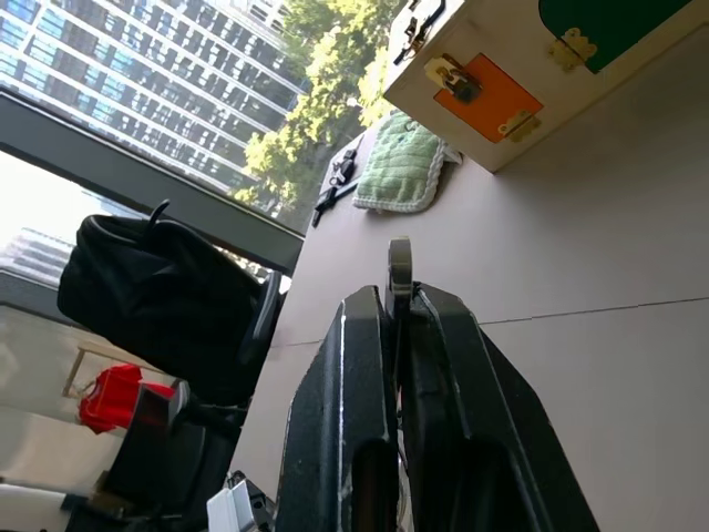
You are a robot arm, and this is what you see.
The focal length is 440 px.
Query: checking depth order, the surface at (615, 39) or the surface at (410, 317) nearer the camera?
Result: the surface at (410, 317)
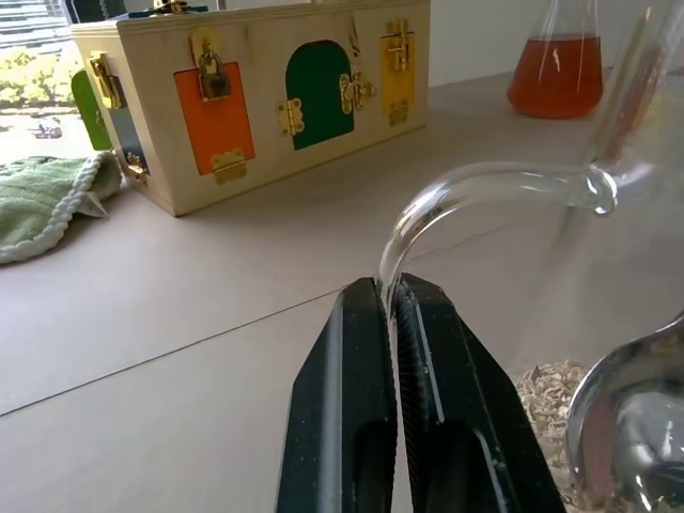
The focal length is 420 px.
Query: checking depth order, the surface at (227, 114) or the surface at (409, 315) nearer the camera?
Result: the surface at (409, 315)
